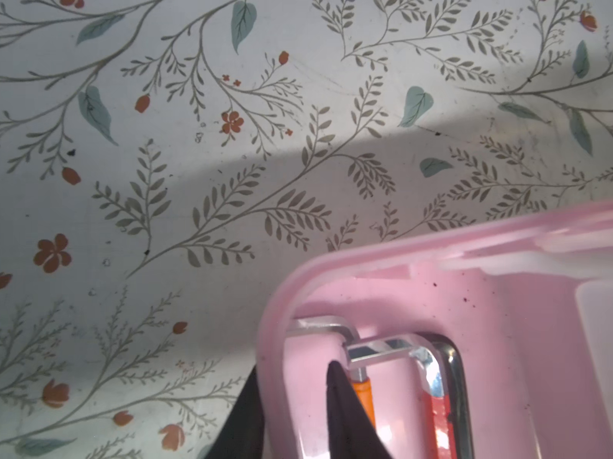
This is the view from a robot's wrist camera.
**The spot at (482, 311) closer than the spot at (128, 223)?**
no

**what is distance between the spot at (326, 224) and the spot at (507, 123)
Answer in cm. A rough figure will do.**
15 centimetres

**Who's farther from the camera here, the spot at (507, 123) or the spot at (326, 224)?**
the spot at (507, 123)

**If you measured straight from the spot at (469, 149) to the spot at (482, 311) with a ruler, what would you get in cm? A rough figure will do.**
10 centimetres

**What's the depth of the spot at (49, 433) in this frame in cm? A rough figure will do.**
11 centimetres

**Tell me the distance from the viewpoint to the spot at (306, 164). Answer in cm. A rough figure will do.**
15 centimetres

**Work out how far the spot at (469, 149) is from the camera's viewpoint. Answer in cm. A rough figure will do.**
18 centimetres

